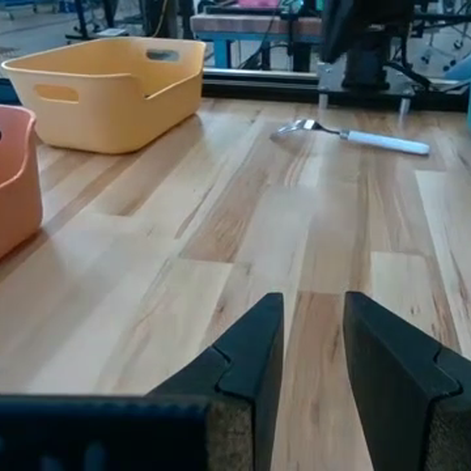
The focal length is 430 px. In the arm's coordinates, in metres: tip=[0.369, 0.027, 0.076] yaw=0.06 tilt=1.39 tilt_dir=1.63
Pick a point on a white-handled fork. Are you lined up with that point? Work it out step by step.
White-handled fork: at (363, 138)
Going straight down, the gripper lands: below the image
Error right in the image ≈ 0.077 m
Error up in the image ≈ 0.357 m
Image right, in the arm's axes = (cos(yaw), sin(yaw)) = (cos(0.06), sin(0.06)) = (0.998, 0.060)
Image up, in the arm's axes = (-sin(yaw), cos(yaw)) = (-0.060, 0.998)
Move = error right * image right + error up * image up = 0.077 * (0.998, 0.060) + 0.357 * (-0.060, 0.998) = (0.055, 0.361) m
New position = tip + move = (0.369, 0.027) + (0.055, 0.361) = (0.424, 0.388) m
Length of the move = sqrt(0.055^2 + 0.361^2) = 0.365 m
Lined up (within 0.02 m)? 0.365 >= 0.02, so no
